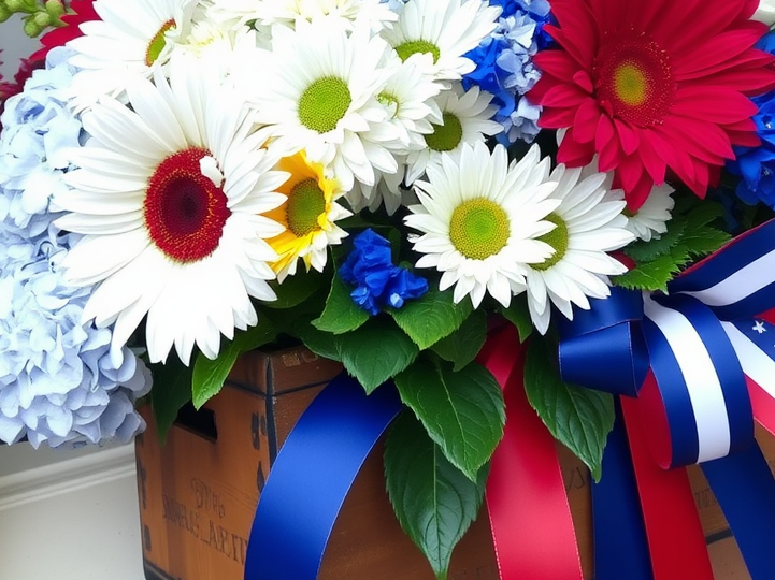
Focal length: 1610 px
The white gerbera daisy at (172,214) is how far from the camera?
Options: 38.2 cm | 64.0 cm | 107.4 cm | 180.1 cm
64.0 cm

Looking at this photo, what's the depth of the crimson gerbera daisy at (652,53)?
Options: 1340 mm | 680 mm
680 mm

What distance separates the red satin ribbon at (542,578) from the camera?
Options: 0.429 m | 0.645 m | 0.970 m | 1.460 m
0.645 m

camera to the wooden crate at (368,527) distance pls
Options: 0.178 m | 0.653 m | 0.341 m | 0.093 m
0.653 m

